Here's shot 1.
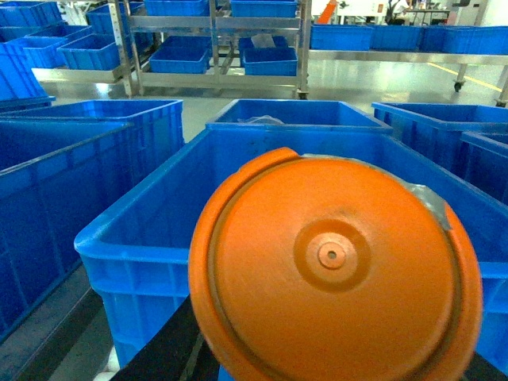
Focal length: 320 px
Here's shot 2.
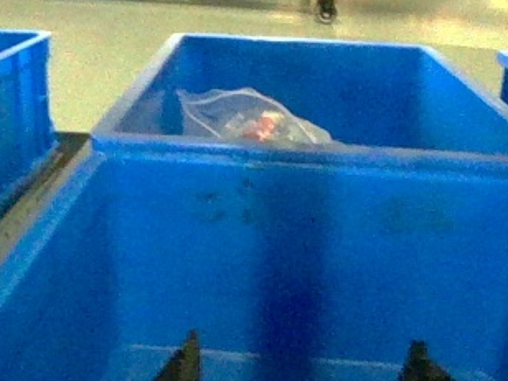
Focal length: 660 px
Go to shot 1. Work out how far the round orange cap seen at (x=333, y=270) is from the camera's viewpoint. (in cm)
It's about 6.5 cm away.
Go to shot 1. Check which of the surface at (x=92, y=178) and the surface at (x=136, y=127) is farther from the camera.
The surface at (x=136, y=127) is deeper.
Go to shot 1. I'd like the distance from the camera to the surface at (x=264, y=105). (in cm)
About 100.2 cm from the camera.
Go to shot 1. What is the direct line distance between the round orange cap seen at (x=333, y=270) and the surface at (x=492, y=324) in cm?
Close to 20.5 cm.
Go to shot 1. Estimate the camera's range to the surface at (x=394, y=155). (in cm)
I'd estimate 50.0 cm.
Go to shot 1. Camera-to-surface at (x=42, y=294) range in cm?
37.7 cm from the camera.
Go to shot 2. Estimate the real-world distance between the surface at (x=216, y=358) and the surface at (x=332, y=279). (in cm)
10.4 cm
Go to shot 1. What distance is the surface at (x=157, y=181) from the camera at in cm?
30.7 cm or so.
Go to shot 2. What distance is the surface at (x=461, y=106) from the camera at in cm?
About 71.6 cm.
